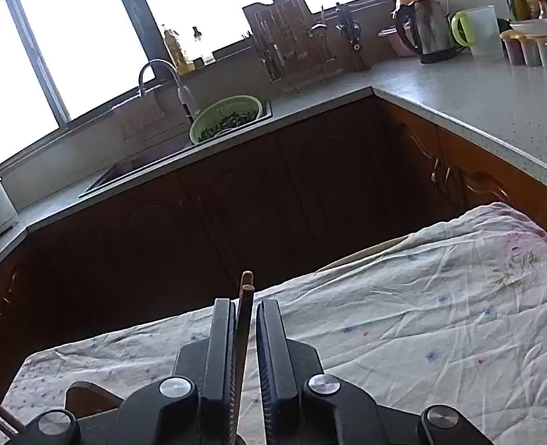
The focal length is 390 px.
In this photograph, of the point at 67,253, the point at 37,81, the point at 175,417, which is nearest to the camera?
the point at 175,417

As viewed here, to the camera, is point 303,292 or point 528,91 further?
point 528,91

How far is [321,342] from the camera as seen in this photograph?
400 mm

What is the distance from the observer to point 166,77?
1.719 metres

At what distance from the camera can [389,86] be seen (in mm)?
1090

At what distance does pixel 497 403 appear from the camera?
0.251m

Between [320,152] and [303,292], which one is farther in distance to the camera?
[320,152]

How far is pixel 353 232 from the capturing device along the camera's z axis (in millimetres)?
1407

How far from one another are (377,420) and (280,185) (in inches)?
50.16

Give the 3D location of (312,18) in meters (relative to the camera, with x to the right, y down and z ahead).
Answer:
(0.185, -0.868, 1.516)

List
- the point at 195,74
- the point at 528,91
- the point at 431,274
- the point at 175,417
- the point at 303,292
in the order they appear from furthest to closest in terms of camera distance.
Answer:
the point at 195,74 > the point at 528,91 > the point at 303,292 > the point at 431,274 > the point at 175,417

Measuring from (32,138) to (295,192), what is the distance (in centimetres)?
165.9

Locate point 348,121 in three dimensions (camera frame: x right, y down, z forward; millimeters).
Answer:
(248, -327, 1234)

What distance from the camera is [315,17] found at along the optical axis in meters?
1.551

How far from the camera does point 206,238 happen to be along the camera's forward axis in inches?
55.56

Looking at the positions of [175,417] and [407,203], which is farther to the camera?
[407,203]

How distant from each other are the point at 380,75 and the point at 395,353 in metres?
1.153

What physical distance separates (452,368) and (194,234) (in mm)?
1190

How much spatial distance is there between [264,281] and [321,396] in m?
1.440

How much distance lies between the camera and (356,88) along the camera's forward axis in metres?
1.240

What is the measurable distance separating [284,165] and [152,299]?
2.513 feet

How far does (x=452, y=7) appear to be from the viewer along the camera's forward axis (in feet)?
4.354

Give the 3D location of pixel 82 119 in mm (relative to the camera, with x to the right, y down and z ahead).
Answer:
(-1021, -557, 1883)
